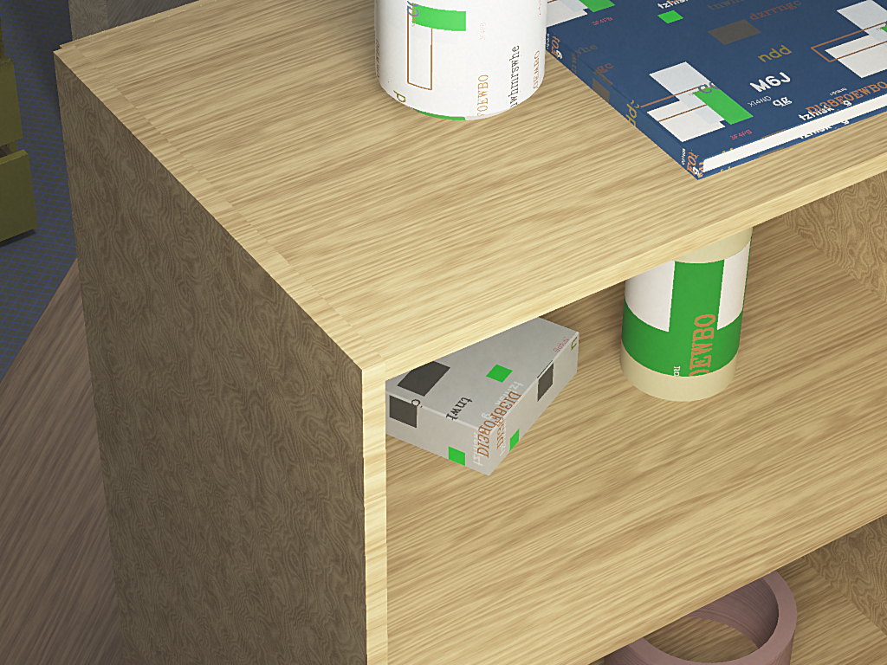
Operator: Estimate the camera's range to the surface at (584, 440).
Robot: 103.2 cm
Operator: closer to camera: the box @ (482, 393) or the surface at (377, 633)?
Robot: the surface at (377, 633)
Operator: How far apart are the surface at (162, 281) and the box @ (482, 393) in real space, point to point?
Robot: 18.0 cm
